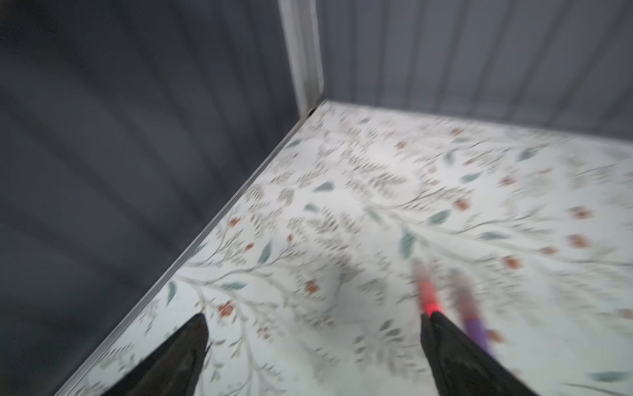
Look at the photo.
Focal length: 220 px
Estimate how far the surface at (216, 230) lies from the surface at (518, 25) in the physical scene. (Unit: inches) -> 19.2 inches
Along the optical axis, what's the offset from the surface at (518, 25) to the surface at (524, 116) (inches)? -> 2.5 inches
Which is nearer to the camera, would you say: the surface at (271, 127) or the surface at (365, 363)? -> The surface at (365, 363)
